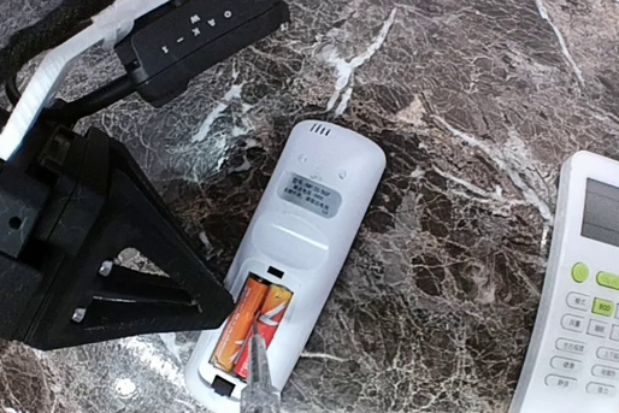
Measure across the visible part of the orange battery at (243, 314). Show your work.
Real span ≈ 4.3 cm
Edges: (219, 367), (260, 278)
Span in pixels = √((260 - 219)² + (367 - 278)²) = 98 px
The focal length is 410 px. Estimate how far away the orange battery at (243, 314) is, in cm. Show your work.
Distance from the camera = focal length × real span / span in pixels = 410 × 4.3 / 98 = 18.0 cm
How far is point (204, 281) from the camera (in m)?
0.158
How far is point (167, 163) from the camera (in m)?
0.214
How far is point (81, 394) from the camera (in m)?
0.219
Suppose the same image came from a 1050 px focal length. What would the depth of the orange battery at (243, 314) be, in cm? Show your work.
Distance from the camera = focal length × real span / span in pixels = 1050 × 4.3 / 98 = 46.1 cm
